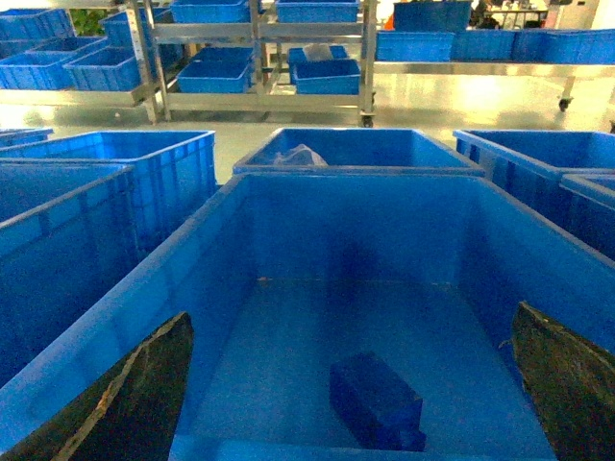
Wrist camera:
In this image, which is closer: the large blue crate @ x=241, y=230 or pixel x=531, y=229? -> pixel x=531, y=229
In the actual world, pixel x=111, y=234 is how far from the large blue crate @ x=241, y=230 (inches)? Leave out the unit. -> 7.0
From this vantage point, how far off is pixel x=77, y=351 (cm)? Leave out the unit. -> 17.8
